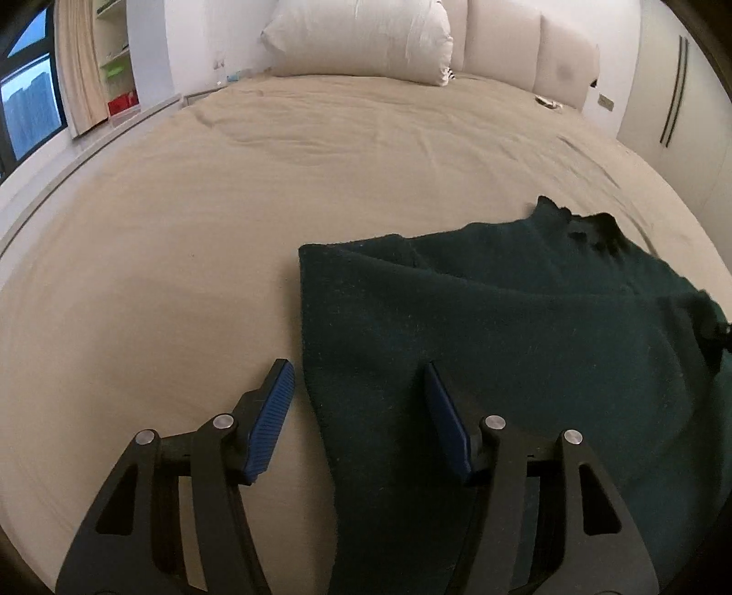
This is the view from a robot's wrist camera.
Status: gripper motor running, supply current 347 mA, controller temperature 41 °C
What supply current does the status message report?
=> 347 mA
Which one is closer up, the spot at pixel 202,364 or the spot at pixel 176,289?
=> The spot at pixel 202,364
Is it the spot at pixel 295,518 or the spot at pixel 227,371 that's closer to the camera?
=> The spot at pixel 295,518
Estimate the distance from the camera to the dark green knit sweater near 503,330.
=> 13.7 centimeters
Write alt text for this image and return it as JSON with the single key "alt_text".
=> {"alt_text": "Black grippers with blue pads near a dark green garment spread on a beige bed in a bedroom"}
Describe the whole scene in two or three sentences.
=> A dark green garment lies partly folded on a bed with a beige cover, and two black gripper jaws with blue pads reach in from the bottom edge. A pale pillow and a cushioned headboard are at the far end of the bed. There is a window with a curtain and some shelves on the left, and pale cabinet doors with dark handles on the right.
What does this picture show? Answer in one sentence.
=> It shows a dark garment partly folded over on a beige bed, with black and blue gripper jaws in the foreground.
